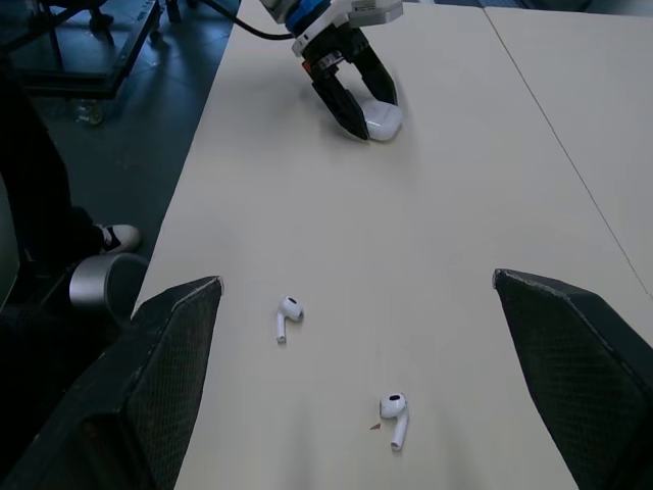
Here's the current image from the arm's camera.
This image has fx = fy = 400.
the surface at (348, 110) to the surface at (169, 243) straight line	20.0 cm
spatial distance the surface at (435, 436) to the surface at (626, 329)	19.4 cm
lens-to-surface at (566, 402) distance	7.4 cm
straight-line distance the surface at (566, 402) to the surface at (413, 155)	34.4 cm
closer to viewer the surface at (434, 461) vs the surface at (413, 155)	the surface at (434, 461)
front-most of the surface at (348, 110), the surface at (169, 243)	the surface at (169, 243)
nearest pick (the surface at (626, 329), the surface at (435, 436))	the surface at (626, 329)
